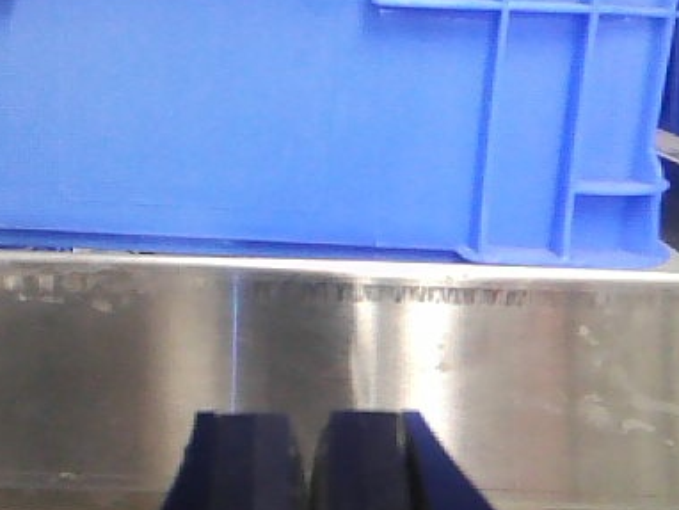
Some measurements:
* **the spot at pixel (x=221, y=411) depth (from camera):** 26 cm.
* **the spot at pixel (x=327, y=214) depth (from camera):** 29 cm.
* **the spot at pixel (x=29, y=308) depth (from camera):** 26 cm.
* **the spot at pixel (x=283, y=201) depth (from camera):** 29 cm.
* **the spot at pixel (x=434, y=439) depth (from camera):** 11 cm.
* **the spot at pixel (x=493, y=388) depth (from camera):** 26 cm.
